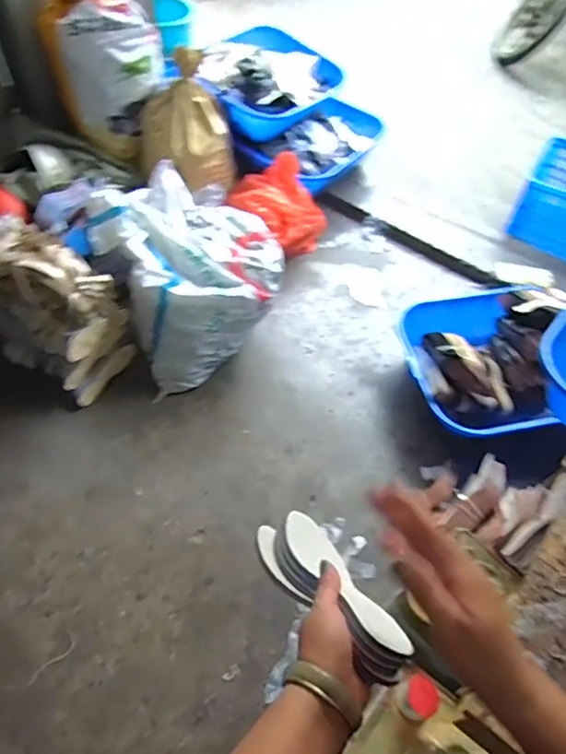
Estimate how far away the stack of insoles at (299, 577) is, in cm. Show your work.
Opposite edges: (266, 525), (391, 684)
Actual size ≈ 19.9 cm
Apparent size = sqrt((391 - 266)^2 + (684 - 525)^2) = 202 px
Focal length ≈ 550 px
Distance from the camera = focal length * actual size / apparent size = 550 * 19.9 / 202 = 54.2 cm
